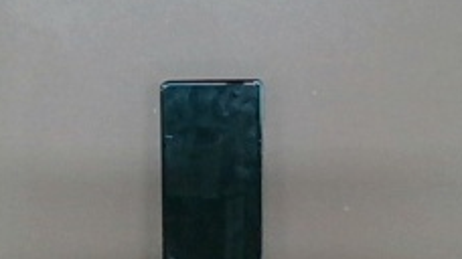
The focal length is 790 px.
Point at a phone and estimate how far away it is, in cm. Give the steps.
Position in the image: (211, 185)
Edge pixels: (163, 188), (262, 188)
Size in the image = 262 − 163 = 99 px
Real size ≈ 7.1 cm
Distance = focal length × real size ÷ size in the image = 790 × 7.1 ÷ 99 = 56.7 cm
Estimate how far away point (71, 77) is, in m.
0.560
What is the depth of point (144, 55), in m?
0.558
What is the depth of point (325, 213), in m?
0.572
